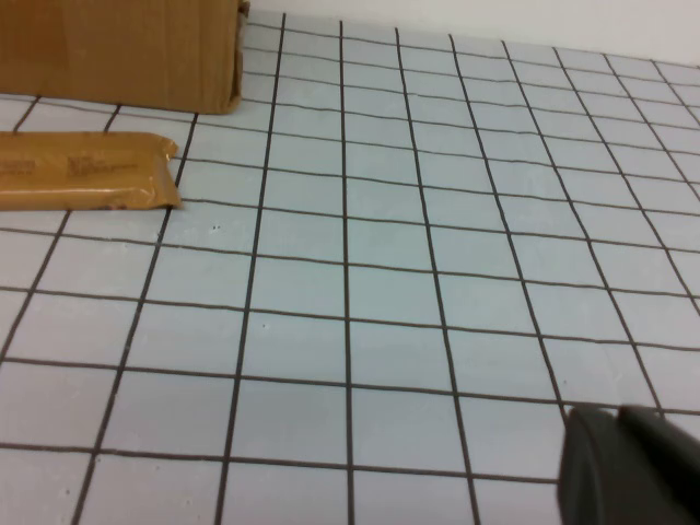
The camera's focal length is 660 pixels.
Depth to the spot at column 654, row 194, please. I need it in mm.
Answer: Approximately 440 millimeters
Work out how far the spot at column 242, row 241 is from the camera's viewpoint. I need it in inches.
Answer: Approximately 13.7 inches
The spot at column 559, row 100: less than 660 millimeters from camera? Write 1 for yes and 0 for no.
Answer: 1
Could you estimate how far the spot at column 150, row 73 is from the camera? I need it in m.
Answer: Approximately 0.407 meters
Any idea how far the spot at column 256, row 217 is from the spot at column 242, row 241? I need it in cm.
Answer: Approximately 2.2 centimeters
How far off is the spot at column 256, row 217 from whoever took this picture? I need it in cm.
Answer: Approximately 36.5 centimeters
